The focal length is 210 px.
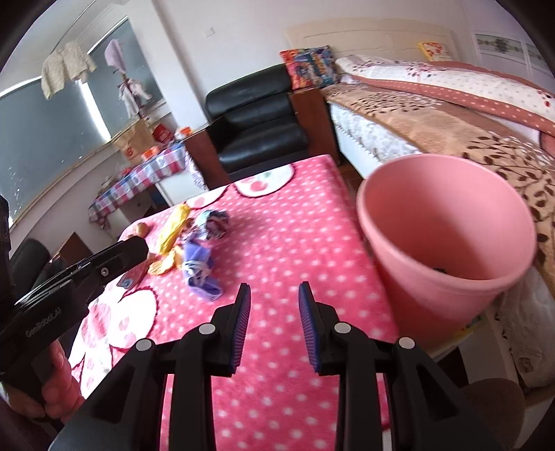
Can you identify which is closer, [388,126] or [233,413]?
[233,413]

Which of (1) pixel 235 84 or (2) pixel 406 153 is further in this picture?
(1) pixel 235 84

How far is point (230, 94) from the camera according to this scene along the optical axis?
1.442 m

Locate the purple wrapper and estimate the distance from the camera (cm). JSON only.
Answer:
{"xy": [199, 269], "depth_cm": 24.0}

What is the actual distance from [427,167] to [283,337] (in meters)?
0.289

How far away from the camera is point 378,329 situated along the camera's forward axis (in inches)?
5.38

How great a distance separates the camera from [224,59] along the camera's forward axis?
4.427ft

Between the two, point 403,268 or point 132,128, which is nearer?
point 403,268

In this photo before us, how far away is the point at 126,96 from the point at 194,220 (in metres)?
1.947

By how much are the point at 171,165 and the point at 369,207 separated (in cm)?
145.2

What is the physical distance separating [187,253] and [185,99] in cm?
188.6

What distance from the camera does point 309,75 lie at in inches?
48.86

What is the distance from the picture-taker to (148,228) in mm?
429

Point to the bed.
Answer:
[451,115]

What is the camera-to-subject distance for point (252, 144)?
1.231m

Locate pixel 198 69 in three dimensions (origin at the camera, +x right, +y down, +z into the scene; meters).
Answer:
(-0.690, -1.489, 1.392)

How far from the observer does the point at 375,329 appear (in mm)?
138

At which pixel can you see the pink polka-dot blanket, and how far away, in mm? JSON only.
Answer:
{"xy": [287, 243], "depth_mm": 258}

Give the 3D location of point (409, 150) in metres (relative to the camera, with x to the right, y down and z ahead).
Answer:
(0.340, -0.217, 0.434)

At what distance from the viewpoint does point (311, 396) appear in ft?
0.397
